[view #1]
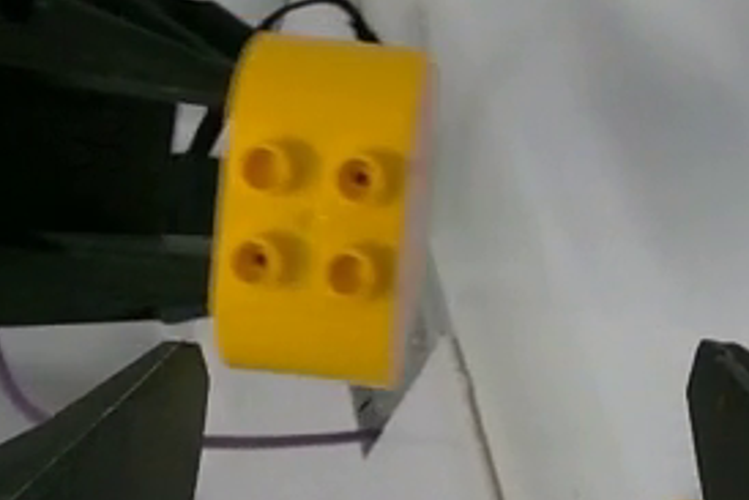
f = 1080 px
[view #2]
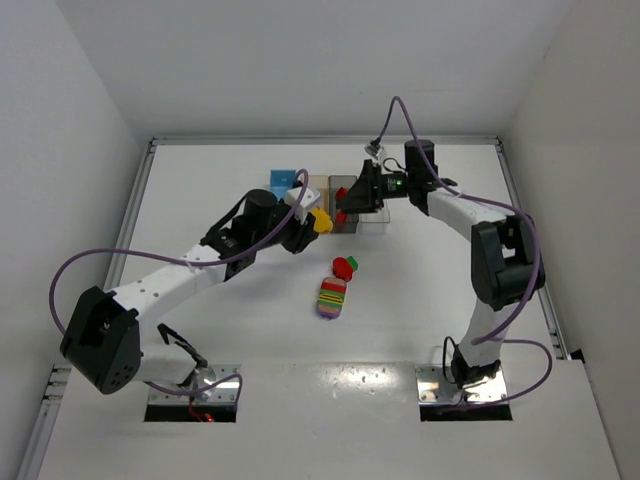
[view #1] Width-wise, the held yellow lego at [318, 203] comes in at 1.4 inches.
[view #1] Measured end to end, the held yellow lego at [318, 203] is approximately 2.2 inches.
